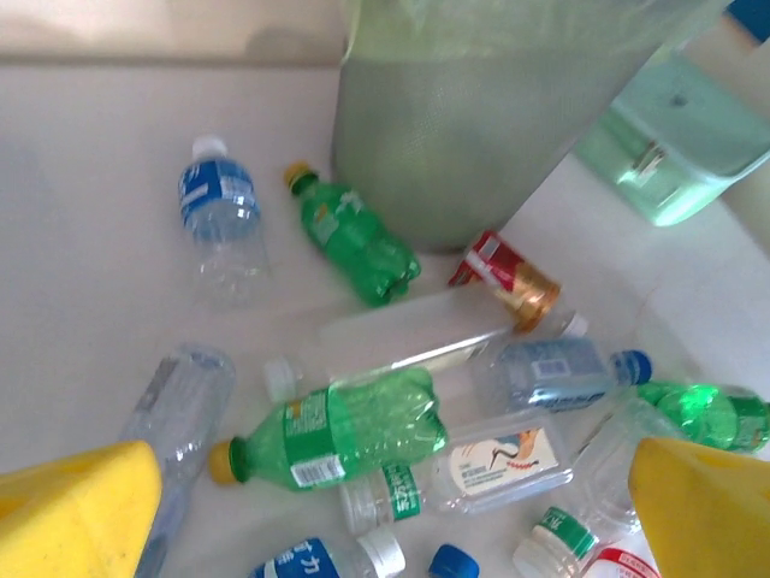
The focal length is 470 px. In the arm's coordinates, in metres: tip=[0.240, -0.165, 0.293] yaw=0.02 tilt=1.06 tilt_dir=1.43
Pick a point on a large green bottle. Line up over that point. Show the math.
Large green bottle: pixel (343, 440)
Going straight down, the gripper lands at: (290, 555)
Offset right in the image ≈ 0.024 m
Offset up in the image ≈ 0.064 m
Image right, in the arm's axes = (cos(yaw), sin(yaw)) = (cos(0.02), sin(0.02)) = (1.000, 0.020)
Image up, in the arm's axes = (-sin(yaw), cos(yaw)) = (-0.020, 1.000)
Move = offset right · image right + offset up · image up = 0.024 · (1.000, 0.020) + 0.064 · (-0.020, 1.000) = (0.023, 0.064) m
Target = tip + move = (0.240, -0.165) + (0.023, 0.064) = (0.263, -0.101) m
Length of the move = √(0.023² + 0.064²) = 0.068 m
Lined up before moving (within 0.02 m)? 0.068 ≥ 0.02, so no
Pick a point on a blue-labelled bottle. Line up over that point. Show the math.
Blue-labelled bottle: pixel (221, 217)
Going straight down, the gripper lands at: (290, 555)
Offset right in the image ≈ -0.082 m
Offset up in the image ≈ 0.244 m
Image right, in the arm's axes = (cos(yaw), sin(yaw)) = (cos(0.02), sin(0.02)) = (1.000, 0.020)
Image up, in the arm's axes = (-sin(yaw), cos(yaw)) = (-0.020, 1.000)
Move = offset right · image right + offset up · image up = -0.082 · (1.000, 0.020) + 0.244 · (-0.020, 1.000) = (-0.087, 0.242) m
Target = tip + move = (0.240, -0.165) + (-0.087, 0.242) = (0.153, 0.077) m
Length of the move = √((-0.087)² + 0.242²) = 0.257 m
Lined up before moving (within 0.02 m)? 0.257 ≥ 0.02, so no
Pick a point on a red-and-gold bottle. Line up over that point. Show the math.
Red-and-gold bottle: pixel (513, 277)
Going straight down, the gripper lands at: (290, 555)
Offset right in the image ≈ 0.172 m
Offset up in the image ≈ 0.219 m
Image right, in the arm's axes = (cos(yaw), sin(yaw)) = (cos(0.02), sin(0.02)) = (1.000, 0.020)
Image up, in the arm's axes = (-sin(yaw), cos(yaw)) = (-0.020, 1.000)
Move = offset right · image right + offset up · image up = 0.172 · (1.000, 0.020) + 0.219 · (-0.020, 1.000) = (0.168, 0.222) m
Target = tip + move = (0.240, -0.165) + (0.168, 0.222) = (0.408, 0.057) m
Length of the move = √(0.168² + 0.222²) = 0.278 m
Lined up before moving (within 0.02 m)? 0.278 ≥ 0.02, so no
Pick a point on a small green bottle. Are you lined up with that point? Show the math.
Small green bottle: pixel (361, 241)
Going straight down, the gripper lands at: (290, 555)
Offset right in the image ≈ 0.035 m
Offset up in the image ≈ 0.238 m
Image right, in the arm's axes = (cos(yaw), sin(yaw)) = (cos(0.02), sin(0.02)) = (1.000, 0.020)
Image up, in the arm's axes = (-sin(yaw), cos(yaw)) = (-0.020, 1.000)
Move = offset right · image right + offset up · image up = 0.035 · (1.000, 0.020) + 0.238 · (-0.020, 1.000) = (0.030, 0.239) m
Target = tip + move = (0.240, -0.165) + (0.030, 0.239) = (0.270, 0.074) m
Length of the move = √(0.030² + 0.239²) = 0.241 m
Lined up (within 0.02 m)? 0.241 ≥ 0.02, so no
